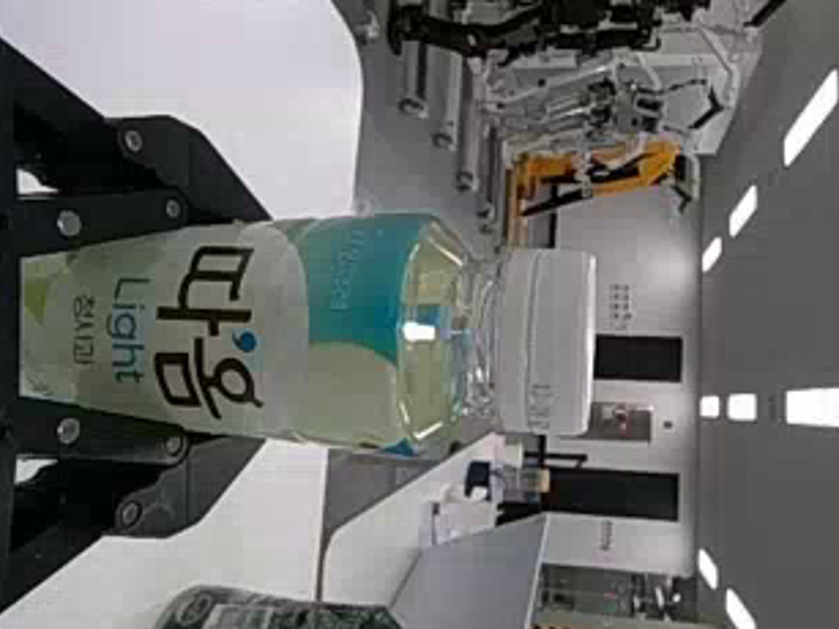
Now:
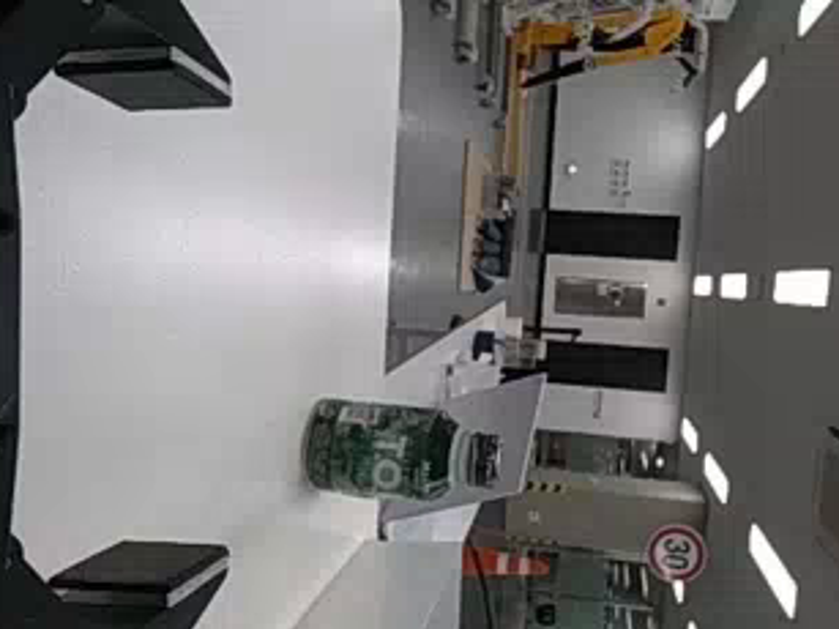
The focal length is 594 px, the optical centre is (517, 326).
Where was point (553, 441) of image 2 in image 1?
[560, 576]
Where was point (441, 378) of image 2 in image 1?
[426, 518]
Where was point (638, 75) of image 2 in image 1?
[636, 207]
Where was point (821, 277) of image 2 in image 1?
[835, 396]
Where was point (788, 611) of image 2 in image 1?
out of view
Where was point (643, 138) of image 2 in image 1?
[641, 262]
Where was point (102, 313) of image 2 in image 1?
out of view
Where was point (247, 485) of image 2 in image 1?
out of view
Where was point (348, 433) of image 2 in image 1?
out of view
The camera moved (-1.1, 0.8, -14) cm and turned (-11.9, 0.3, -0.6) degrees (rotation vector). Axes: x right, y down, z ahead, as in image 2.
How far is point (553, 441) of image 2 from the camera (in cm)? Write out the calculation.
Match in image 1: (560, 576)
Lens distortion: small
Without the rotation = (560, 576) rotated by (11.9, -0.3, 0.6) degrees = (552, 441)
Parallax in x = 552 - 553 = -1 px, too small to triangulate
Estimated depth ≈ 1057.3 cm
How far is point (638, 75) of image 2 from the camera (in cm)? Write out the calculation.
Match in image 1: (636, 207)
Lens distortion: small
Without the rotation = (636, 207) rotated by (11.9, -0.3, 0.6) degrees = (643, 73)
Parallax in x = 643 - 638 = 5 px, too small to triangulate
Estimated depth ≈ 881.7 cm
